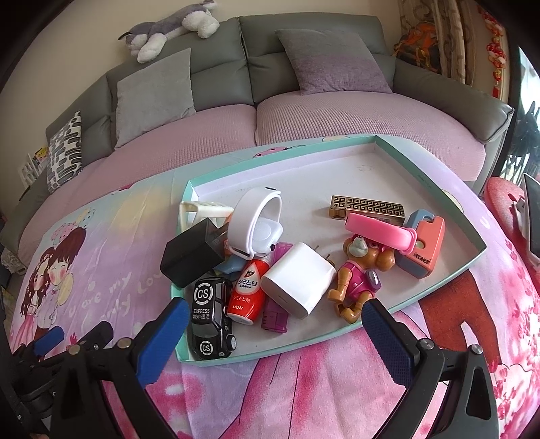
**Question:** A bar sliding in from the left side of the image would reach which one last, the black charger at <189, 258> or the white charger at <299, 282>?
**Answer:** The white charger.

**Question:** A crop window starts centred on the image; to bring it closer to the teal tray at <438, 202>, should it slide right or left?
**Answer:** Right.

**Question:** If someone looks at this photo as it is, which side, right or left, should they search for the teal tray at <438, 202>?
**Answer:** Right.

